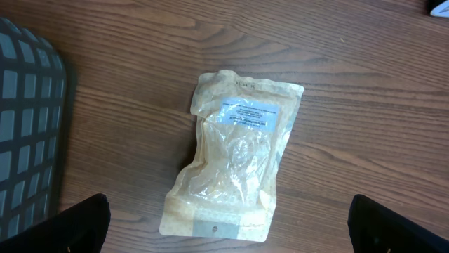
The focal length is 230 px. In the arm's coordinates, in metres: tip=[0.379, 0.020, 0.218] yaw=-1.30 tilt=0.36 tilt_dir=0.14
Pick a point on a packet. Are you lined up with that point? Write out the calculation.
Packet: at (220, 199)
Where the gripper would land: (217, 139)
Gap right in the image ≈ 0.005 m
Gap up in the image ≈ -0.077 m
Image right, in the arm's axes = (cos(yaw), sin(yaw)) = (cos(-1.30), sin(-1.30)) = (0.267, -0.964)
Image up, in the arm's axes = (-sin(yaw), cos(yaw)) = (0.964, 0.267)
Move = gap right × image right + gap up × image up = 0.005 × (0.267, -0.964) + (-0.077) × (0.964, 0.267) = (-0.073, -0.025) m
Goal = tip + move = (0.379, 0.020) + (-0.073, -0.025) = (0.306, -0.005) m
Length of the move = √((-0.073)² + (-0.025)²) = 0.077 m
Lined up (within 0.02 m)? 0.077 ≥ 0.02, so no
